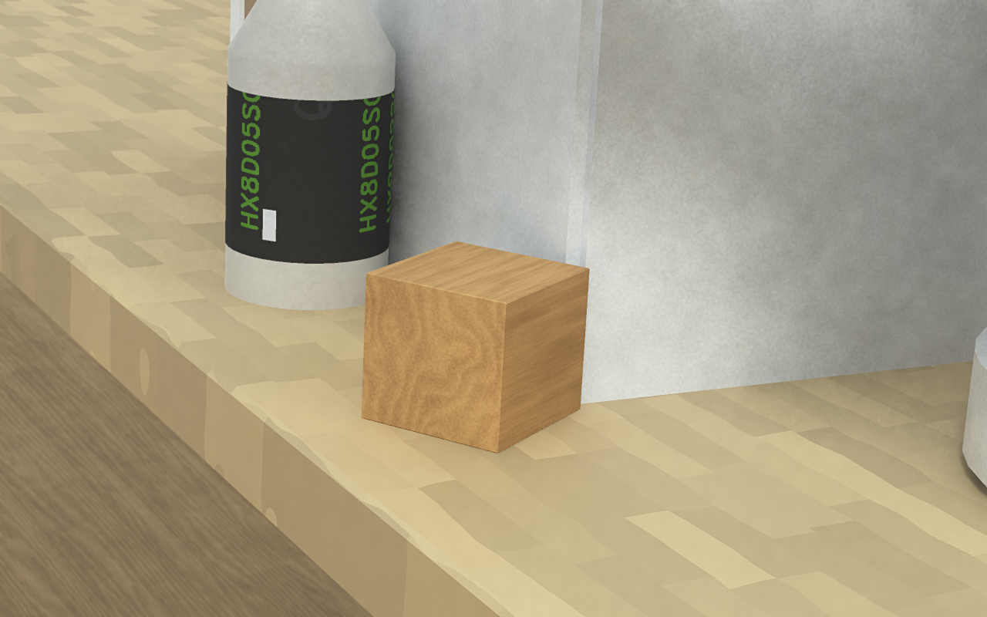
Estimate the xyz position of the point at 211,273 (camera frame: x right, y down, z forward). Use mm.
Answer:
(-93, -12, 648)

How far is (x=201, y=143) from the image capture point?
84.1cm

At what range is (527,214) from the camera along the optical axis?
0.550 m

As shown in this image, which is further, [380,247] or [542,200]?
[380,247]

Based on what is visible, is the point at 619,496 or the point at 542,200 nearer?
the point at 619,496

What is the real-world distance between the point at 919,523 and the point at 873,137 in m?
0.133

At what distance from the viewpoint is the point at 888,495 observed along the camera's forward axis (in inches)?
19.15

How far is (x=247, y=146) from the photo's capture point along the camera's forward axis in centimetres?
60.5

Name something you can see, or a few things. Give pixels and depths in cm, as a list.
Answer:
- block [474,344]: 49.7 cm

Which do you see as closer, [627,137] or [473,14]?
[627,137]

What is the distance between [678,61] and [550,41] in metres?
0.035

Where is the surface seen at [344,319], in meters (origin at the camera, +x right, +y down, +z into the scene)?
(-0.046, 0.003, 0.606)

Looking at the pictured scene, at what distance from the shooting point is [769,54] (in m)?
0.536

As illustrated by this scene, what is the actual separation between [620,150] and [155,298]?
172 mm

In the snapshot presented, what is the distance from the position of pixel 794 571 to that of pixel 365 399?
0.133m

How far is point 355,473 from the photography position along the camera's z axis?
18.99 inches

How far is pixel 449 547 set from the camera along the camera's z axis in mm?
442

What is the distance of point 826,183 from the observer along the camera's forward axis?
55.6 centimetres
